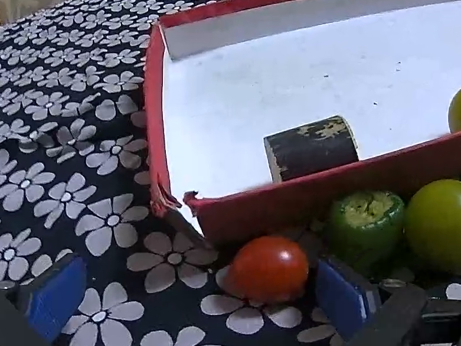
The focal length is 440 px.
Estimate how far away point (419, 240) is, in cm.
14.0
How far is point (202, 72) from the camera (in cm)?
30.0
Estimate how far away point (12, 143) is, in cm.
28.6
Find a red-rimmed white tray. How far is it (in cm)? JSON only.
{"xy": [378, 50], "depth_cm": 27.9}
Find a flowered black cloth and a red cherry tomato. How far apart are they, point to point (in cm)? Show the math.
Flowered black cloth: at (1, 154), depth ~ 28.5 cm
Red cherry tomato: at (270, 268), depth ~ 14.9 cm
Difference in the image plane ~ 16.6 cm
Depth difference = 28.5 - 14.9 = 13.6 cm
Straight-line distance = sqrt(difference in the image plane**2 + depth difference**2) = sqrt(16.6**2 + 13.6**2) = 21.5 cm
